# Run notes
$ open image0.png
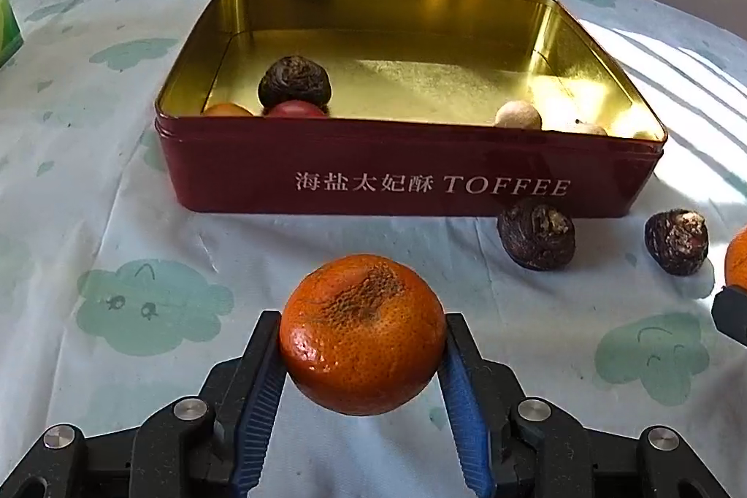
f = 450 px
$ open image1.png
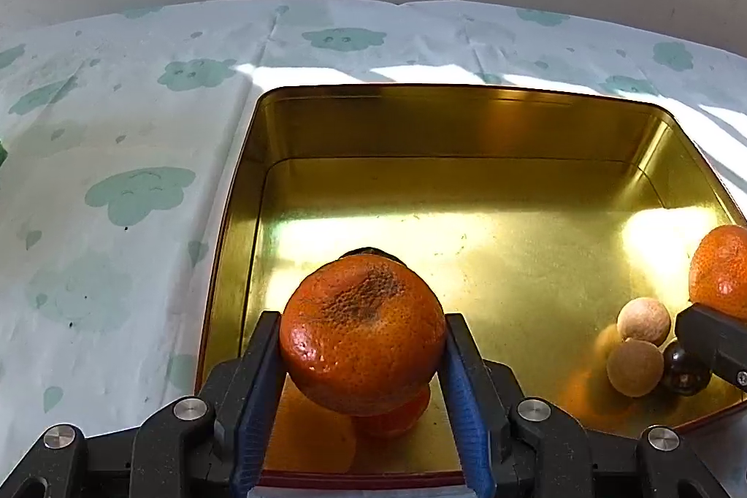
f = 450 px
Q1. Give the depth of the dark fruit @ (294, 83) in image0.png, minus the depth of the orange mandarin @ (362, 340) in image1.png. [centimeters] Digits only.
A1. 12.8

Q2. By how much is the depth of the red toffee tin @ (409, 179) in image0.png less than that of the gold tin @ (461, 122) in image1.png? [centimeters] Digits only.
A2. 5.3

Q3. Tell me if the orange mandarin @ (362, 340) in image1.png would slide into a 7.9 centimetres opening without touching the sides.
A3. yes

